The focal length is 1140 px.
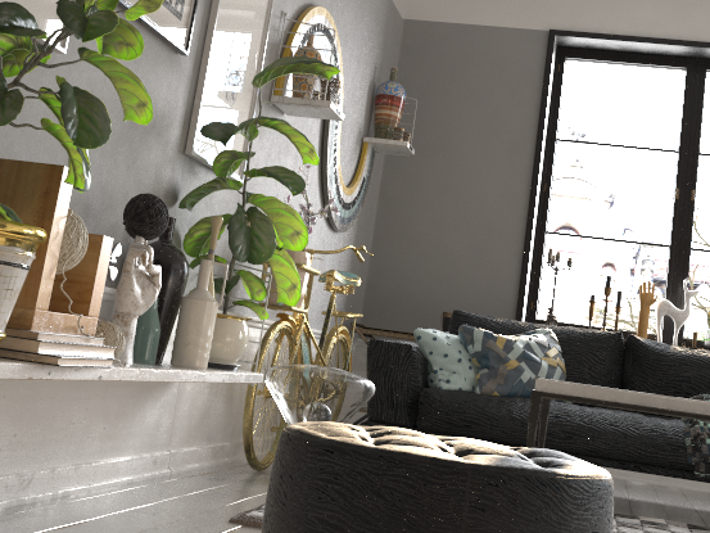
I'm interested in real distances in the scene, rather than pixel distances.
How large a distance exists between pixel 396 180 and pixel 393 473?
4.93 meters

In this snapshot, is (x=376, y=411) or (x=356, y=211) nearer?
(x=376, y=411)

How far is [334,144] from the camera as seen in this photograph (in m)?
5.74

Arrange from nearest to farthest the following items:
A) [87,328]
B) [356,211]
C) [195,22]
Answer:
[87,328] < [195,22] < [356,211]

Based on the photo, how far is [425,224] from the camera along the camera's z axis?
22.8ft

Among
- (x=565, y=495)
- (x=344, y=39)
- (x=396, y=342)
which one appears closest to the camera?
(x=565, y=495)

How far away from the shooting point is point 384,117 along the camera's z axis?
650 centimetres

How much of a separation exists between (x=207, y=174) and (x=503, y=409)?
5.87ft

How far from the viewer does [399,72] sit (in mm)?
7085

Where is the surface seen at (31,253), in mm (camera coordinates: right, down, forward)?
(-659, -30, 2371)

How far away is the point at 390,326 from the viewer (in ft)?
22.7

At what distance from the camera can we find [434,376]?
5319mm

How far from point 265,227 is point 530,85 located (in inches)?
136

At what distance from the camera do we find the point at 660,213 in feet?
121

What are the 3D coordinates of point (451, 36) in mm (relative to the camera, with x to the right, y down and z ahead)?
(606, -1445, 7039)

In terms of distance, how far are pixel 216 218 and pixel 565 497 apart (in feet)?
6.01

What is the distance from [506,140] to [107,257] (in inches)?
172

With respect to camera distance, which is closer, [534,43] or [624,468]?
[624,468]

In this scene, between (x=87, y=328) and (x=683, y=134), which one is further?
(x=683, y=134)

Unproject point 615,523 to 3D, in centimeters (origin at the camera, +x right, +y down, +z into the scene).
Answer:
(98, 96, 437)

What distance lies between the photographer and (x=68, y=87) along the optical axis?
2.27m

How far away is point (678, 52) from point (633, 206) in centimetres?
3108

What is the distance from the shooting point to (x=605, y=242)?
122 ft
